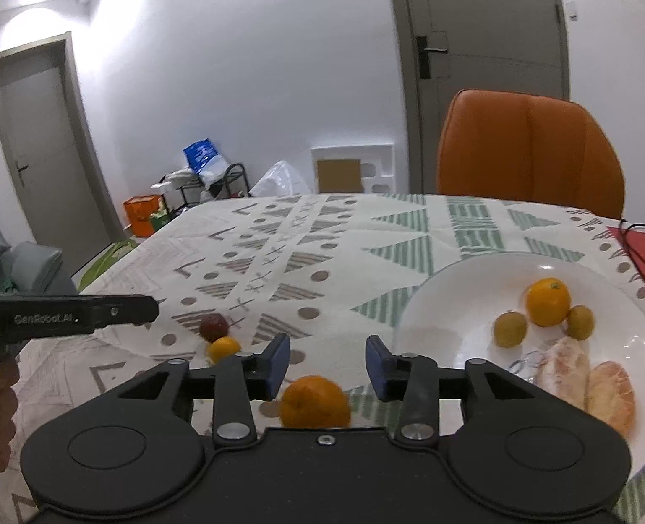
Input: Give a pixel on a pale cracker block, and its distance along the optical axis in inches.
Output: Not in frame
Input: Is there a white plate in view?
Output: Yes
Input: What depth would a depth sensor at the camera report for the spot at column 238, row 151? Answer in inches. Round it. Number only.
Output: 72
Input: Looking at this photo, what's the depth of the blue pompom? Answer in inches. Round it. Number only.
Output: Not found
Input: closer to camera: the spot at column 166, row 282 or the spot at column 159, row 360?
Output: spot at column 159, row 360
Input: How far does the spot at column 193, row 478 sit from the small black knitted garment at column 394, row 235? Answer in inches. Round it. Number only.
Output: Can't see any small black knitted garment
